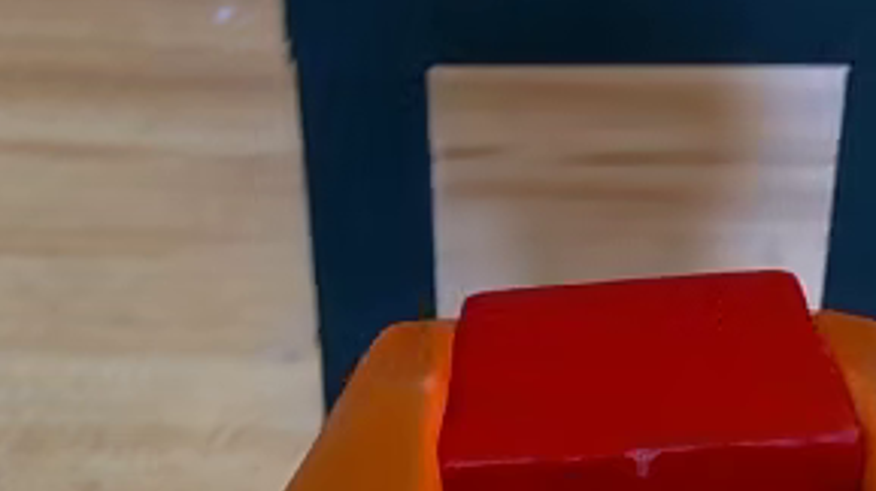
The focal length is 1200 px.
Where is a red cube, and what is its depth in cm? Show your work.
Pixel: (641, 444)
Edges: (441, 478), (865, 468)
Apparent size = √((865 - 441)² + (478 - 468)²) = 424 px
Actual size ≈ 4.0 cm
Distance = focal length × actual size / apparent size = 1200 × 4.0 / 424 = 11.3 cm
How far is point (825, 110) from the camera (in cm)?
18.0
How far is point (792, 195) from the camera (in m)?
0.185
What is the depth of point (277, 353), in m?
0.197
